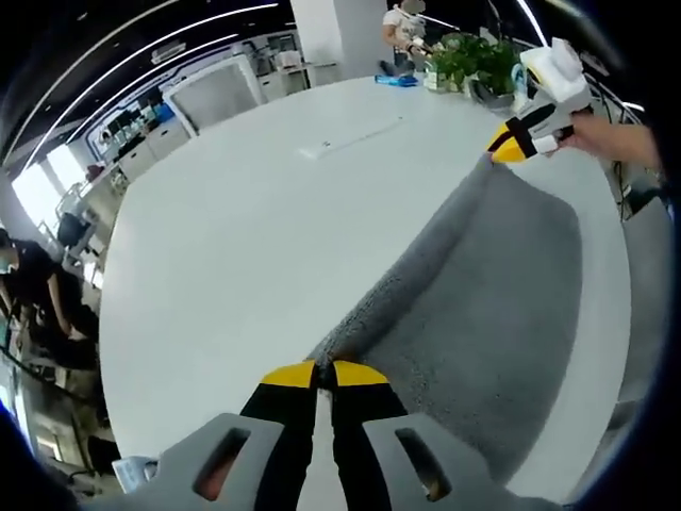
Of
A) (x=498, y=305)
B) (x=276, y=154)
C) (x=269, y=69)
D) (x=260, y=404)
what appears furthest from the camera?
(x=269, y=69)

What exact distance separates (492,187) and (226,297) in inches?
12.31

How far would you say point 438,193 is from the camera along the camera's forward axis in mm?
246

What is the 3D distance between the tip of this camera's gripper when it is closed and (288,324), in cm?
6.2

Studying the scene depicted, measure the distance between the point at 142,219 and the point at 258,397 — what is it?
483 millimetres

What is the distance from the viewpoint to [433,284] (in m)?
0.156

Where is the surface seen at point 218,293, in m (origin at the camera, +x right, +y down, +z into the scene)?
(-0.114, 0.035, 0.205)

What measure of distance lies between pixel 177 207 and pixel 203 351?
0.292 meters

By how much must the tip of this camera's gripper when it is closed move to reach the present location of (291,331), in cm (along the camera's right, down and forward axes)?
(-3.1, 0.8, 4.9)

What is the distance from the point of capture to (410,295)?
0.503ft

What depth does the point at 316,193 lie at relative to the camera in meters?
0.275

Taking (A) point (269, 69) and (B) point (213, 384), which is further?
(A) point (269, 69)

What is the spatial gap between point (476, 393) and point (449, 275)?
92 millimetres

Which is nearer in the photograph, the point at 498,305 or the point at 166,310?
the point at 498,305

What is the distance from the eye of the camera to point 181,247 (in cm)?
26.0

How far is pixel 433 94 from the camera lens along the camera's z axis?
0.574m

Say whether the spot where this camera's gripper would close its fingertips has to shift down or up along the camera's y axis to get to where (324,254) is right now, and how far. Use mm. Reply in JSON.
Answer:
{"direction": "up", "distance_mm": 54}

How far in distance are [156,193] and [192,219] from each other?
0.836 feet

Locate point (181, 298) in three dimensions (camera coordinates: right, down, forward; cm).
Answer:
(-16.8, 4.4, 20.8)

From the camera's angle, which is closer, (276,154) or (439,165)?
(439,165)

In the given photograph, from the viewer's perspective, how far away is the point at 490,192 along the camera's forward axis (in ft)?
0.658

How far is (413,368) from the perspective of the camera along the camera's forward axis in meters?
0.124

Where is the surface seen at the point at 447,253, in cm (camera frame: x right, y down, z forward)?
(9.5, -0.4, 16.9)

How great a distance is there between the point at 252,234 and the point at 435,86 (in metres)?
0.820

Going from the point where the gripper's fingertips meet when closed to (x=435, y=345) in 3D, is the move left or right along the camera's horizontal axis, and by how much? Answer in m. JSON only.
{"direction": "right", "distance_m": 0.071}

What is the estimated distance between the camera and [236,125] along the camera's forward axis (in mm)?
583

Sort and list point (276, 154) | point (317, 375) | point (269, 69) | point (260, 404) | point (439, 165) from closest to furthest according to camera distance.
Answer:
1. point (260, 404)
2. point (317, 375)
3. point (439, 165)
4. point (276, 154)
5. point (269, 69)
